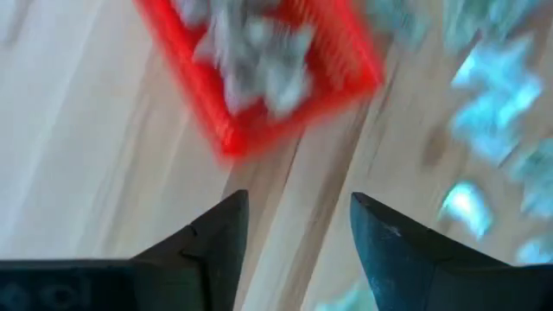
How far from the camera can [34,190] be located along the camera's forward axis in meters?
0.20

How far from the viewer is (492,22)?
0.23m

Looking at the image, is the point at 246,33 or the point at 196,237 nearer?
the point at 196,237

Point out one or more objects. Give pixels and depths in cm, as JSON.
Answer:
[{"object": "bin", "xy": [258, 60], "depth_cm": 19.4}]

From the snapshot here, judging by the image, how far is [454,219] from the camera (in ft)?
0.75

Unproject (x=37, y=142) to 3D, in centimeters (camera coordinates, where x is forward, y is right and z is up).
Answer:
(20.0, -17.4, 1.1)

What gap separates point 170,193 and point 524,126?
0.30m

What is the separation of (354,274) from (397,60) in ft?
0.57

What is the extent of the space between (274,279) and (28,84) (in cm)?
23.1

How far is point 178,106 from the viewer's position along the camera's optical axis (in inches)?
8.26

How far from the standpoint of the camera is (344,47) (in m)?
0.19

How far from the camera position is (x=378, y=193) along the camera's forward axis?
22.4 centimetres

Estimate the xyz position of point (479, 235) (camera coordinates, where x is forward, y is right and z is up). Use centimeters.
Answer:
(23.2, 16.8, -6.5)

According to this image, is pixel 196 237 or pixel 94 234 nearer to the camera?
pixel 196 237

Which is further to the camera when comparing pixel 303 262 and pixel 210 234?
pixel 303 262

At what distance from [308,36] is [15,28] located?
0.686 feet

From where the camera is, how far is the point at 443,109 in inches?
9.04

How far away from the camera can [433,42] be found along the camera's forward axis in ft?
0.75
